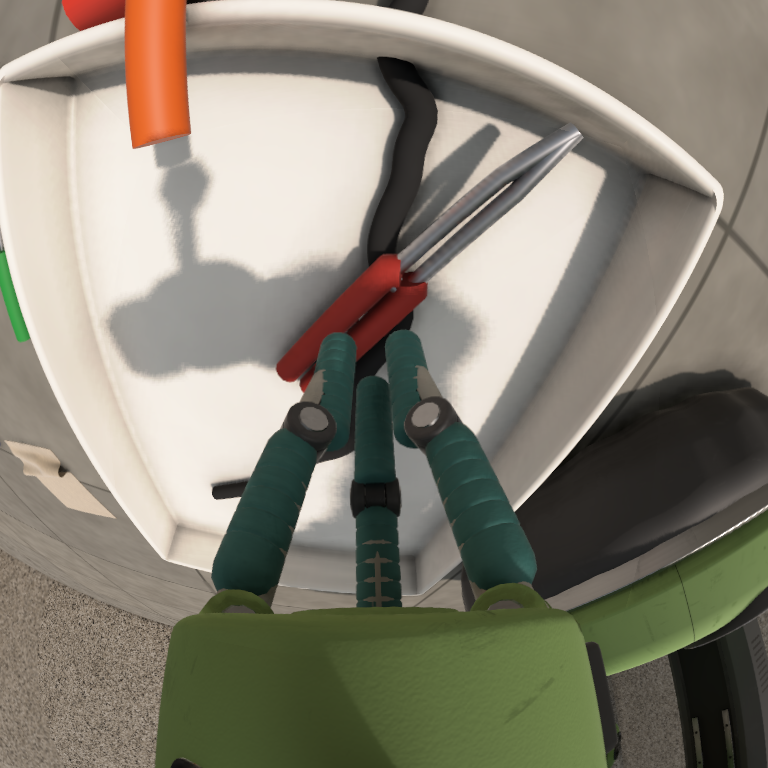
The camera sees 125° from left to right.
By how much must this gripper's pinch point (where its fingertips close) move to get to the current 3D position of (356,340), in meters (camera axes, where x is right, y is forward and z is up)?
(-0.011, 0.067, 0.022)

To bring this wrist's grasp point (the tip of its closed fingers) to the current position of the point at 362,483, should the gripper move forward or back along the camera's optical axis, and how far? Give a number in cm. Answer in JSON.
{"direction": "back", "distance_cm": 1.9}

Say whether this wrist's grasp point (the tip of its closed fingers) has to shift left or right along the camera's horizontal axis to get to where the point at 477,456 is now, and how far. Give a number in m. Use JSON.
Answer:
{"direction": "right", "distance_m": 0.026}

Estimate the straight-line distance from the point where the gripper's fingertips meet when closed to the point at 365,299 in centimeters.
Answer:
6.2

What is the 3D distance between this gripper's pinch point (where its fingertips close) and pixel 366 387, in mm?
9

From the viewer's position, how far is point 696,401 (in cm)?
25.7

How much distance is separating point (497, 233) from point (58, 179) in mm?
278

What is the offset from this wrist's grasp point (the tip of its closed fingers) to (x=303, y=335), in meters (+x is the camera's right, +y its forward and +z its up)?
(-0.045, 0.080, 0.027)

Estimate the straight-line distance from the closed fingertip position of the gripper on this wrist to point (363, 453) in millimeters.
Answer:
30

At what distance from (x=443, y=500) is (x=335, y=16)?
0.15m

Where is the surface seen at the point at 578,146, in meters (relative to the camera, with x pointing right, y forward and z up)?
(0.109, 0.144, 0.133)

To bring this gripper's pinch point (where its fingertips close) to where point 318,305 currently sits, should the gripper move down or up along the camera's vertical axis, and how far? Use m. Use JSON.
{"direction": "up", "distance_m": 0.047}

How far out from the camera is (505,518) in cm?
6.2

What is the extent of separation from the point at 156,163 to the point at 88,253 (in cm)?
8.9

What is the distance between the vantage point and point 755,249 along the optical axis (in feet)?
0.56

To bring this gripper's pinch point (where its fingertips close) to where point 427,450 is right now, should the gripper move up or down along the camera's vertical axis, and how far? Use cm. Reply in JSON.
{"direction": "down", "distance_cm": 1.9}

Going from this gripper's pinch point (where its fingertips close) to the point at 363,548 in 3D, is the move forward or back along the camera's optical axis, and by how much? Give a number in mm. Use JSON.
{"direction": "back", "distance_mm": 31}

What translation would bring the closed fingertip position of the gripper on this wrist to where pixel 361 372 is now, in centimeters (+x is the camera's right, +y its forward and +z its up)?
(-1.0, 10.0, 0.5)

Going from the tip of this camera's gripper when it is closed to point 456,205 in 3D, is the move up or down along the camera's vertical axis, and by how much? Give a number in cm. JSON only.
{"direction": "up", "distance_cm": 7.7}

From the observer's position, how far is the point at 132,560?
2.093ft
